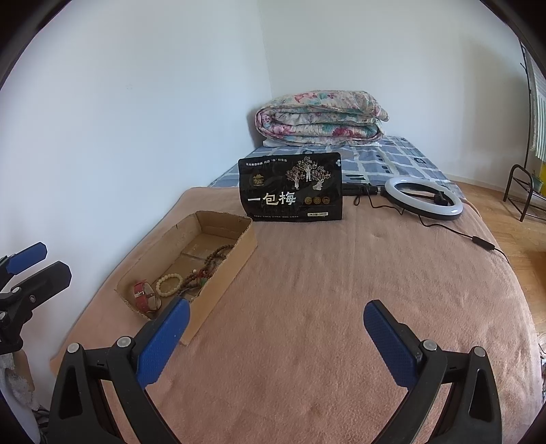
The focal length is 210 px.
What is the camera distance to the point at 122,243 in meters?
0.464

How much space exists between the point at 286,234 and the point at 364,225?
178 mm

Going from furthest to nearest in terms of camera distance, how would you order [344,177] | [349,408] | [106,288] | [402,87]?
[402,87], [344,177], [106,288], [349,408]

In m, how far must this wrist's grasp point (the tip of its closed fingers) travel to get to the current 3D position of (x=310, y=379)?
0.166

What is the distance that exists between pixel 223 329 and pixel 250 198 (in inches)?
11.92

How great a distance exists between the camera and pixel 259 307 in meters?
0.312

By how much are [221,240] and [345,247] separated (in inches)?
10.29

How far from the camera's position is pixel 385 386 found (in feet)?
0.597

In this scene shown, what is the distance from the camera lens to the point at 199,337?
27.8 centimetres

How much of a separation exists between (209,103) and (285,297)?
0.833 metres

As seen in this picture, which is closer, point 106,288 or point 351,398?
point 351,398

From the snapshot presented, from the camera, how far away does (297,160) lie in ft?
1.423

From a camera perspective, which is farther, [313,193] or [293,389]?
[313,193]

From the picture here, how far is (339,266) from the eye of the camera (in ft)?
1.174

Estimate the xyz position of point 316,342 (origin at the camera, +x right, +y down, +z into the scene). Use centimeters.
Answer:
(5.6, 14.1, 25.3)

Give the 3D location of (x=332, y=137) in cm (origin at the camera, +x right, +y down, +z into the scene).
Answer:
(32.2, -55.4, 104.4)

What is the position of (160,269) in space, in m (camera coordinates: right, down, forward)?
(-0.238, 0.068, 0.388)

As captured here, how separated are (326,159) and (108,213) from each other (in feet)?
1.800

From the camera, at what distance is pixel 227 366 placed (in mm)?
238

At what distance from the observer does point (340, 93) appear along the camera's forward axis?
891 millimetres

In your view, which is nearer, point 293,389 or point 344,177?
point 293,389

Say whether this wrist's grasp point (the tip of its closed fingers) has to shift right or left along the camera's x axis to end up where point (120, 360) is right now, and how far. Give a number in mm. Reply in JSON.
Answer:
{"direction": "left", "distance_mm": 57}

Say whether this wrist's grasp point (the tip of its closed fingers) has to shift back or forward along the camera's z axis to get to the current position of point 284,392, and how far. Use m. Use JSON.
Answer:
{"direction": "forward", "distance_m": 0.073}

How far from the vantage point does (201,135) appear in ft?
2.403

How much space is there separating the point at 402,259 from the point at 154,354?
401mm

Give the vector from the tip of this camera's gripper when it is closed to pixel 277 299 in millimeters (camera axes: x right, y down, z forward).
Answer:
(4, 61, 191)

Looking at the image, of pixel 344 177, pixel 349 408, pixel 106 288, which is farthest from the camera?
pixel 344 177
